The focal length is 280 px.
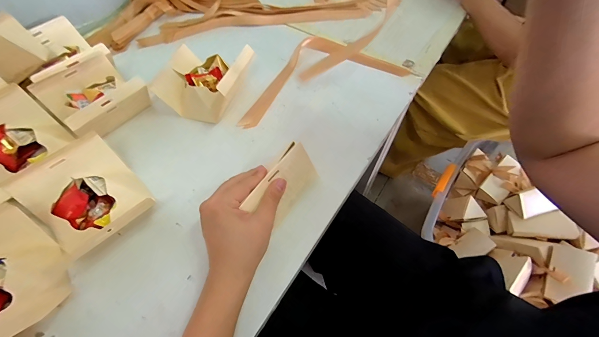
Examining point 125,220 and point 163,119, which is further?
point 163,119

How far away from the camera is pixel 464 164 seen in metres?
0.856

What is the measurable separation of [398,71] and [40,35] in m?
0.706

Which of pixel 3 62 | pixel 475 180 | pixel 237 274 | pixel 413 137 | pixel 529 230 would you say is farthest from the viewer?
pixel 413 137

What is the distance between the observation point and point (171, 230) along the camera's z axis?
1.305ft

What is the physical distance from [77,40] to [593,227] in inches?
35.19

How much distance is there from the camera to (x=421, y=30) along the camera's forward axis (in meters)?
0.662

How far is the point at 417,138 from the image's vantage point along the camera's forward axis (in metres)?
1.032

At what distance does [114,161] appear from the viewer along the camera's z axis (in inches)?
17.02

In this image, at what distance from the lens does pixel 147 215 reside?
41.2cm

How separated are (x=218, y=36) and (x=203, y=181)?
378 mm

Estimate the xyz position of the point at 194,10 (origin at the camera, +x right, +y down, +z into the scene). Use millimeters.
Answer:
(-258, -389, 691)

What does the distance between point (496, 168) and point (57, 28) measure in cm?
107.8

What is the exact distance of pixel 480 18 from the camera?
68.3 cm

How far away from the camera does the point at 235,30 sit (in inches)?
25.45

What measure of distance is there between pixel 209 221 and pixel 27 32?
1.802 feet

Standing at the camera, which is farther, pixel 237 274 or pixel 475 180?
pixel 475 180

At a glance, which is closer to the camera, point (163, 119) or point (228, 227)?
point (228, 227)

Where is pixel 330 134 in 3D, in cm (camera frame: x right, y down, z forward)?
(5.7, -6.3, 51.8)

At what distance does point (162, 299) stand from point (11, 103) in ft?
1.290

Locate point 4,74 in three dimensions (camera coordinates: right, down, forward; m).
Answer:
(-0.480, -0.154, 0.459)

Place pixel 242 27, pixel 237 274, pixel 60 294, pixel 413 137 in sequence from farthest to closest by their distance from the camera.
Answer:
pixel 413 137, pixel 242 27, pixel 60 294, pixel 237 274

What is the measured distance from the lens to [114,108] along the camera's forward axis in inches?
17.66
